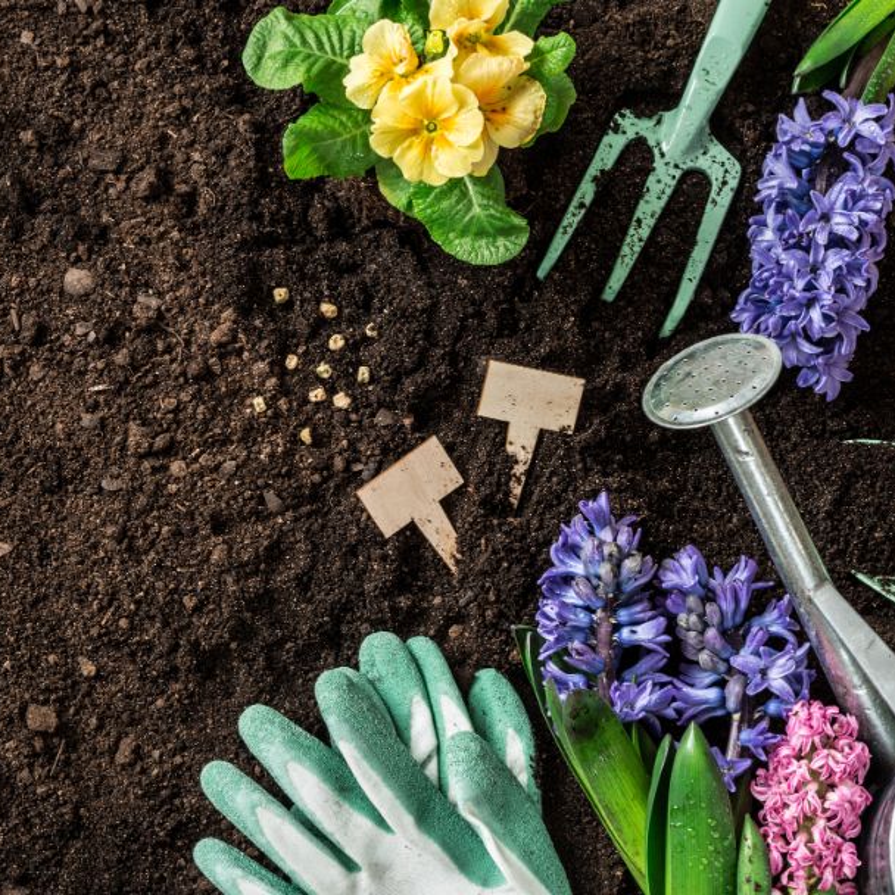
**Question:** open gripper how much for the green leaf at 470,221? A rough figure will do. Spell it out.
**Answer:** forty millimetres

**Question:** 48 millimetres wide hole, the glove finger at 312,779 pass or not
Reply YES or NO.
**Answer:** YES

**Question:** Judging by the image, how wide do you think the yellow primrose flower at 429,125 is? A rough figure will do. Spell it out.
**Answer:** forty-seven millimetres

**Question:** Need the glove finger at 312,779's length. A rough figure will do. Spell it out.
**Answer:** eighty millimetres

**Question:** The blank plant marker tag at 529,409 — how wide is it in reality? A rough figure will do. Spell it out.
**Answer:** forty-five millimetres

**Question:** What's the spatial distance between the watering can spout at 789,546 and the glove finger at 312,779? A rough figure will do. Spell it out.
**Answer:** two hundred thirty-three millimetres

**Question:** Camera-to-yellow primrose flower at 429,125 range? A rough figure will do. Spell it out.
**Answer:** five hundred thirty millimetres

